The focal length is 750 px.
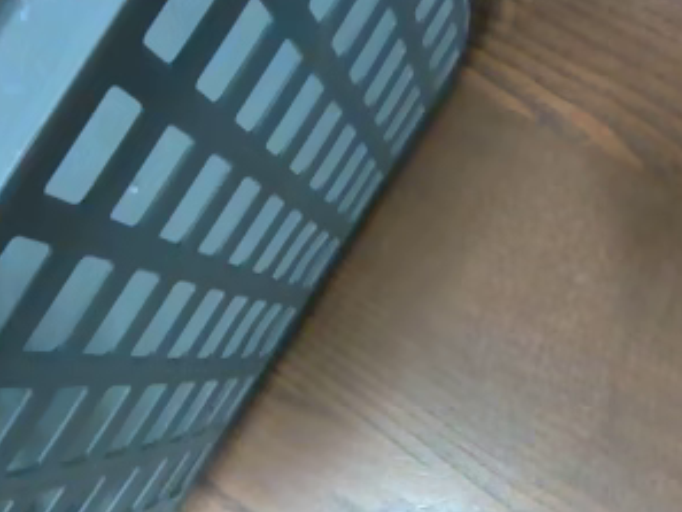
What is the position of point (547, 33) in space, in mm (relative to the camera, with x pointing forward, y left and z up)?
(384, -108, 116)

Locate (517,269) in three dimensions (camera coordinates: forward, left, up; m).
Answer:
(0.367, -0.089, -0.007)

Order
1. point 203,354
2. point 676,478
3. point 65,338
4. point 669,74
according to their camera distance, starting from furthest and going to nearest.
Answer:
1. point 669,74
2. point 676,478
3. point 203,354
4. point 65,338

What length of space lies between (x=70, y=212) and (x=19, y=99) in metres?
0.038

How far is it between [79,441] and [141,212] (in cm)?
8.7

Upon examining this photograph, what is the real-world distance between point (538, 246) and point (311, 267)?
4.48 inches

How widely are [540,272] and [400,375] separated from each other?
3.45 inches

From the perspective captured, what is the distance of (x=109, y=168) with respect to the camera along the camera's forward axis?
0.172m

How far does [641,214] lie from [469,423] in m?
0.134

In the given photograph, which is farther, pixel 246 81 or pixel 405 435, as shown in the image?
pixel 405 435

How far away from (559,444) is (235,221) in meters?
0.197

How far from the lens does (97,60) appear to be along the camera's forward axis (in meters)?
0.138

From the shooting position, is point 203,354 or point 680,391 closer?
point 203,354

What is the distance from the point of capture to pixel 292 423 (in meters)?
0.388

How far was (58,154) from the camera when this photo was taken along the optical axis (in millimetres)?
146

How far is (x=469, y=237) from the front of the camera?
0.377 metres

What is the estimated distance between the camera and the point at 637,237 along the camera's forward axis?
35.1 cm

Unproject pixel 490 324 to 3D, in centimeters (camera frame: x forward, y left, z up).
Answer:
(36.6, -7.5, -3.4)

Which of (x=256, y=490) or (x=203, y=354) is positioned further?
(x=256, y=490)

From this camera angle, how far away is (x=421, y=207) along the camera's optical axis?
0.388 metres

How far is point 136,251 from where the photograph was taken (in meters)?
0.204

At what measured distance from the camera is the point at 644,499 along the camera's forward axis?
1.077ft

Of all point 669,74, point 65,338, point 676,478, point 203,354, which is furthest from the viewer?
point 669,74
